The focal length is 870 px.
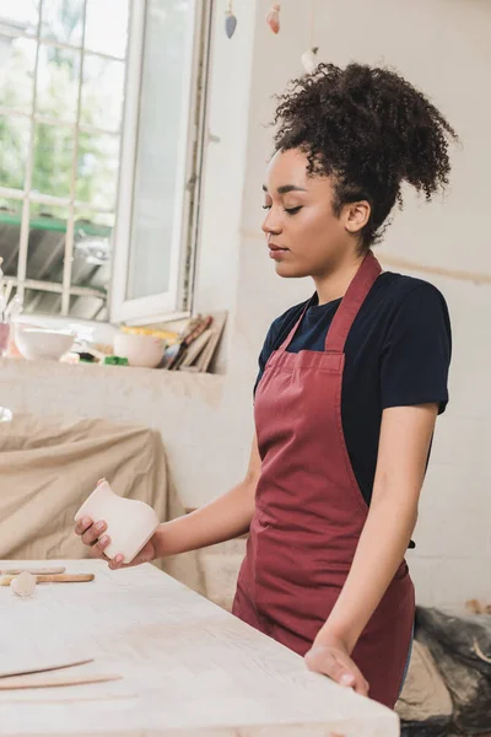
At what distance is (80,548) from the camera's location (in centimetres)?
258

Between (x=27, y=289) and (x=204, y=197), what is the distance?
86 cm

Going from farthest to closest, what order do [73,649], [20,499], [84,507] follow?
1. [20,499]
2. [84,507]
3. [73,649]

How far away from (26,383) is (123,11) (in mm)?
1783

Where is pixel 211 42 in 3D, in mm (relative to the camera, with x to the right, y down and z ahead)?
(-118, -1138, 3049)

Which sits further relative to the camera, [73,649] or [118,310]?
[118,310]

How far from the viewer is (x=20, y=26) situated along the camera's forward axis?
3473mm

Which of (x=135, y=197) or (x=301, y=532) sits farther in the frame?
(x=135, y=197)

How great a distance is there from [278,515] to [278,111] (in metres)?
0.65

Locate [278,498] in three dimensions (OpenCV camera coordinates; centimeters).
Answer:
(5, 20, 133)

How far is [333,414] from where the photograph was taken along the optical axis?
125cm

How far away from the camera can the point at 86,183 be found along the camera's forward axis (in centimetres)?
358

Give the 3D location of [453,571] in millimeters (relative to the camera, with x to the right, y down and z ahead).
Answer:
(788, 769, 3305)

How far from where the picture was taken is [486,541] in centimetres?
339

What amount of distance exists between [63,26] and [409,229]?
63.9 inches

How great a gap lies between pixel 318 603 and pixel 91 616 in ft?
1.06

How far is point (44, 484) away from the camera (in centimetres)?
259

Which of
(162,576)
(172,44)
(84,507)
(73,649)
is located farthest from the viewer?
(172,44)

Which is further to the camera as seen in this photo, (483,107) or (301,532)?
(483,107)

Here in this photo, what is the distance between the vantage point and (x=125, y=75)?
359 cm

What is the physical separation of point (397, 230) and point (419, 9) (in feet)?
2.86

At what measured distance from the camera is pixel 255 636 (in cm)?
110

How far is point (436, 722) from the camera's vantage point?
2672mm
